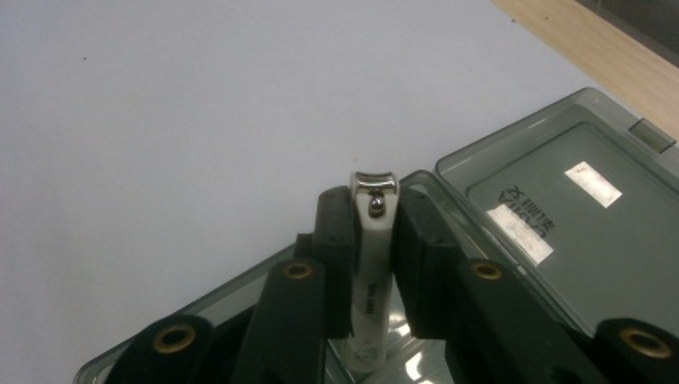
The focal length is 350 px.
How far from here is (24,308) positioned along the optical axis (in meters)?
0.14

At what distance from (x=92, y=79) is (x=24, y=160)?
60 mm

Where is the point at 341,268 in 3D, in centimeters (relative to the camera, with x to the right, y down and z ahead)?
(0.1, 1.6, 7.2)

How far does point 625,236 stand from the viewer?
16.6 centimetres

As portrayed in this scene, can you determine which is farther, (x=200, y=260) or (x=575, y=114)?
(x=575, y=114)

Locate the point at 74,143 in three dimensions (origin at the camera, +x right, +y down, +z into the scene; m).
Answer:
(-0.142, -0.026, 0.185)

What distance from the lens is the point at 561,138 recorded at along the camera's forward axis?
185 millimetres

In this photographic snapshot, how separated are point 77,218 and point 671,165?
300 mm

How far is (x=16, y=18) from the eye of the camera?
22.9 centimetres

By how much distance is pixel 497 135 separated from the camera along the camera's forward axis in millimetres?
178

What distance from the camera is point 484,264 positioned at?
0.07 m

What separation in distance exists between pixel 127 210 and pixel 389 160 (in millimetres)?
133

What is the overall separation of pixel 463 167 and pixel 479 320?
0.429ft

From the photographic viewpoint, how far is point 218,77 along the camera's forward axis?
211 millimetres

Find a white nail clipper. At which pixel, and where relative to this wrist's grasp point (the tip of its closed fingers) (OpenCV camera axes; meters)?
(369,272), offset (-0.001, 0.014, -0.024)

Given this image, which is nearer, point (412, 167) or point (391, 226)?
point (391, 226)

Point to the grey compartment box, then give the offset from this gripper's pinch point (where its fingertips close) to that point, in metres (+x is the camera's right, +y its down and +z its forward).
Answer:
[562,264], offset (0.093, 0.027, 0.045)

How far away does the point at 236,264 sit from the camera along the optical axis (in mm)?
157

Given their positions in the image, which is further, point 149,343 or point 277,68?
point 277,68
